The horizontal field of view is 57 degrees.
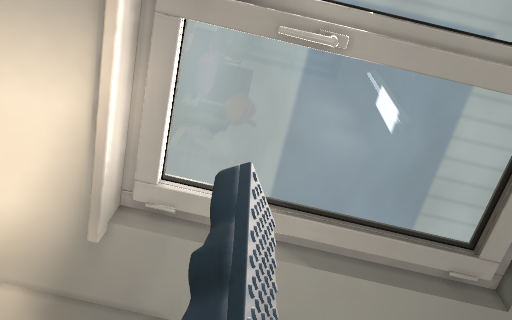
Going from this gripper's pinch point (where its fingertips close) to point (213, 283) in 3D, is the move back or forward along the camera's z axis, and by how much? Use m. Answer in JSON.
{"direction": "back", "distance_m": 0.044}

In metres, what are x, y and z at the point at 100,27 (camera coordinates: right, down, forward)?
(-0.333, -0.284, 1.002)

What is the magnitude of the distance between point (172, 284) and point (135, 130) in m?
0.429

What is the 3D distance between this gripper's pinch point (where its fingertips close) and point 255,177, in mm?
11

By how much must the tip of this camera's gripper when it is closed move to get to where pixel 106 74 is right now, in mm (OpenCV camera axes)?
(-317, -188, 845)

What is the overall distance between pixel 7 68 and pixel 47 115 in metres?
0.132

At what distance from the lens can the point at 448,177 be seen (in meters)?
2.983

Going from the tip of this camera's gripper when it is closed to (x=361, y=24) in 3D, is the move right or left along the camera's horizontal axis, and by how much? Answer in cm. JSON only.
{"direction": "right", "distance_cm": 23.2}

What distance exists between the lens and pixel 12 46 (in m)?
1.034

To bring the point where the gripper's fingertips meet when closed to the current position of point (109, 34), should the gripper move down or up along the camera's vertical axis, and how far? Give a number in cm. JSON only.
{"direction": "up", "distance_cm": 26.3}

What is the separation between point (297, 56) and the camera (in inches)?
108.01

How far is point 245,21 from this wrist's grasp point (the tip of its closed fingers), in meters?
0.953

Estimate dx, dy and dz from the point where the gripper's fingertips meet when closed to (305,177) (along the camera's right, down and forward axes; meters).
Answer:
(0.321, 0.106, 2.923)

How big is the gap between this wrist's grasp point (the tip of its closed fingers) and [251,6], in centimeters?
95.0

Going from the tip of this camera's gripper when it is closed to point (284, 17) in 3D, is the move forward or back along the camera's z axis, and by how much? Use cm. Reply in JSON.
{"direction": "forward", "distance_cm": 88.9}

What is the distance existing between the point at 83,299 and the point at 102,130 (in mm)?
558

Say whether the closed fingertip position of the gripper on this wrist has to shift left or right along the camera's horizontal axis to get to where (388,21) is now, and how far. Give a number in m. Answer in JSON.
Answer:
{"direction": "right", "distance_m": 0.290}

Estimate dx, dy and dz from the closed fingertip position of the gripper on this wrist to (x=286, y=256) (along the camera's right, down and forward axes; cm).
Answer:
(7.8, 24.6, 110.1)

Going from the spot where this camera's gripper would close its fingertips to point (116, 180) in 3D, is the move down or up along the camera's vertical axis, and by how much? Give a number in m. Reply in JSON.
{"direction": "down", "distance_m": 0.044}

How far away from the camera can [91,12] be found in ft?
3.251
